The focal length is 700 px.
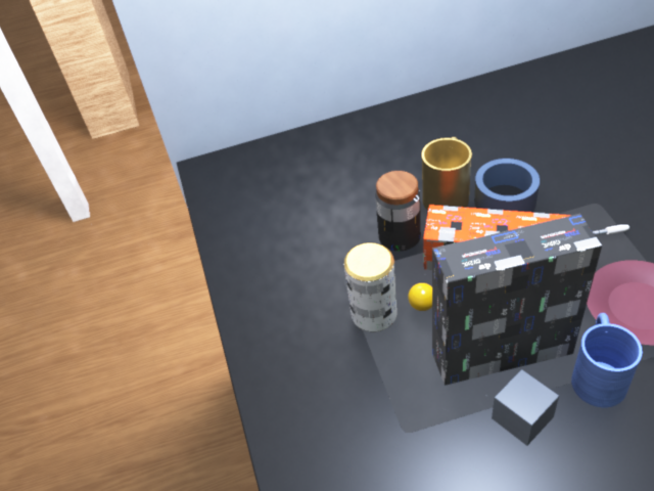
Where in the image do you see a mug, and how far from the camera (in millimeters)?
[446, 180], 1078 millimeters

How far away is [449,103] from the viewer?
4.364ft

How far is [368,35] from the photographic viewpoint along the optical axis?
1.263 metres

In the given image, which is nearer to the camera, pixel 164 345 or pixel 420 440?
pixel 420 440

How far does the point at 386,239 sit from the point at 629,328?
1.185 ft

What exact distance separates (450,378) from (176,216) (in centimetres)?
153.9

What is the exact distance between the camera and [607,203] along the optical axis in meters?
1.117

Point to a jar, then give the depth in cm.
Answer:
(398, 211), 102.5 cm

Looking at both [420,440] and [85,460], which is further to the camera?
[85,460]

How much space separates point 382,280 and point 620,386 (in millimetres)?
313

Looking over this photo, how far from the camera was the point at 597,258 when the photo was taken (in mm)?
798

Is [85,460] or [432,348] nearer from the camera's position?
[432,348]

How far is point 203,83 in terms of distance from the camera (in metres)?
1.229

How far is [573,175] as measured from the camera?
45.93 inches

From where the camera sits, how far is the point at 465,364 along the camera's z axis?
0.904 m

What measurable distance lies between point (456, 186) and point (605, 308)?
0.280 meters

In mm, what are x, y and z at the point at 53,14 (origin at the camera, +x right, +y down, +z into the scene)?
(-884, -746, 2255)

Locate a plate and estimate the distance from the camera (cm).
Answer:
(645, 301), 98.1 cm

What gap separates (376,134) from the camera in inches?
50.93

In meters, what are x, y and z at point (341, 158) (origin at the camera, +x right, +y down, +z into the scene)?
(0.026, -0.157, 1.260)
